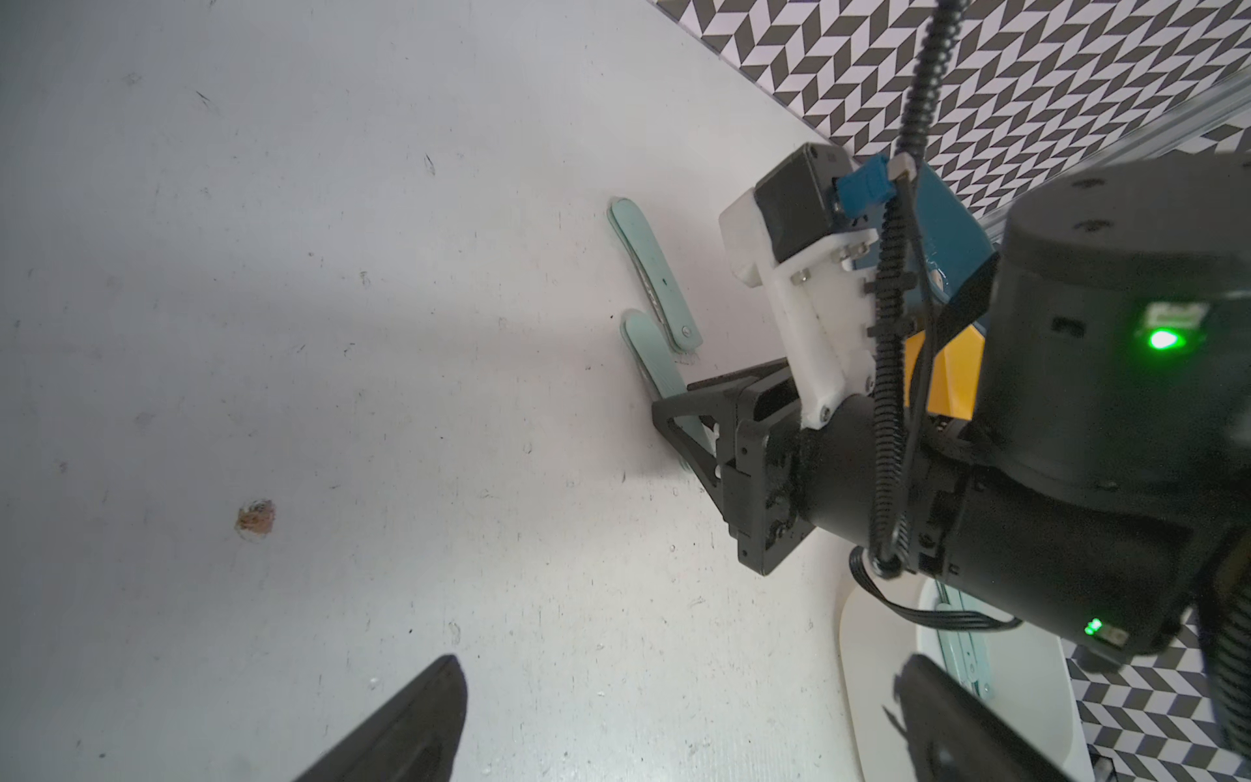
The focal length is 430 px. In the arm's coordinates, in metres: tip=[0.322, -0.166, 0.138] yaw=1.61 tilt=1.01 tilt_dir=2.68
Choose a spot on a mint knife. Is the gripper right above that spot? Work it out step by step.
Mint knife: at (965, 653)
Going straight down, the gripper lands at: (495, 636)
Error right in the image ~ 0.425 m
Error up in the image ~ -0.030 m
Image right, in the arm's axes = (cos(yaw), sin(yaw)) = (cos(1.61), sin(1.61)) = (-0.039, 0.999)
Image up, in the arm's axes = (-sin(yaw), cos(yaw)) = (-0.999, -0.039)
Move = error right * image right + error up * image up = 0.425 * (-0.039, 0.999) + (-0.030) * (-0.999, -0.039) = (0.013, 0.426) m
Goal = tip + move = (0.322, -0.166) + (0.013, 0.426) = (0.335, 0.260) m
Length of the move = sqrt(0.013**2 + 0.426**2) = 0.426 m
Lined up (within 0.02 m)? 0.426 >= 0.02, so no
